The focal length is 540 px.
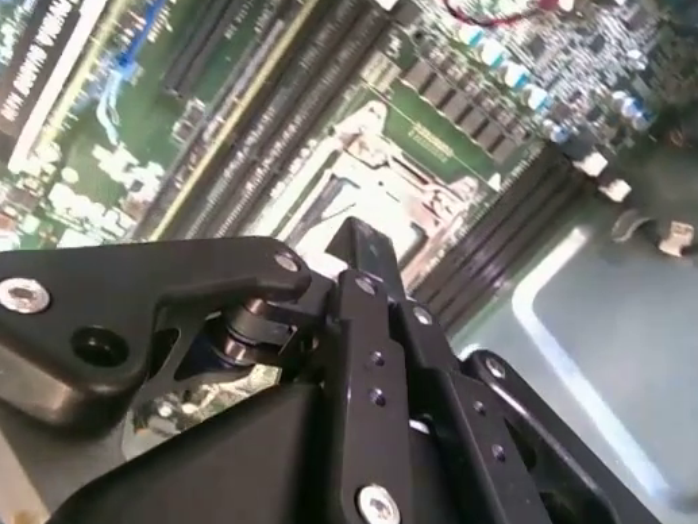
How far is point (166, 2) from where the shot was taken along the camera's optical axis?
0.582ft

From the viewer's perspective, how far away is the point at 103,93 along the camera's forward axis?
0.176m

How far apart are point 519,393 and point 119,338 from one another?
0.257 ft

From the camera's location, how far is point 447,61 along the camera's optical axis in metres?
0.206

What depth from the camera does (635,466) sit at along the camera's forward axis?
19.3cm

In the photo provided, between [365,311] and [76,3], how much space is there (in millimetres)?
91

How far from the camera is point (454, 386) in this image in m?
0.092

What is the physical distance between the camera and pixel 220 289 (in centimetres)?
9.2

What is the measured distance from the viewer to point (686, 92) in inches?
9.19

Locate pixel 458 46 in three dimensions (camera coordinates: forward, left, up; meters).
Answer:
(0.204, -0.042, 0.082)

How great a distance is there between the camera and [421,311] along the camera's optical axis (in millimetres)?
123

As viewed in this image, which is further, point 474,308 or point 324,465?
point 474,308

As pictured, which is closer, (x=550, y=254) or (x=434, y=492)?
(x=434, y=492)

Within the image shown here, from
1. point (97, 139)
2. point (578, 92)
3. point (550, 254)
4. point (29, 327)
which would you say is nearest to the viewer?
point (29, 327)

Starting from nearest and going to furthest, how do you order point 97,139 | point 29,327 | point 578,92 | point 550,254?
point 29,327, point 97,139, point 578,92, point 550,254

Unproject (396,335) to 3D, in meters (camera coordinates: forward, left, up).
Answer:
(0.113, -0.010, -0.016)

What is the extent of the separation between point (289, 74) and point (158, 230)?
0.082m

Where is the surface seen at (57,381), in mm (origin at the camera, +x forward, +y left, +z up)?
(61, 34, -14)

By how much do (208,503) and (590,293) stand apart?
0.225m

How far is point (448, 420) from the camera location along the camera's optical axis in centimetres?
8.7

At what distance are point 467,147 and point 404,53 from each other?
5.0 centimetres

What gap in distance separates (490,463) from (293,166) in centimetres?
16.0
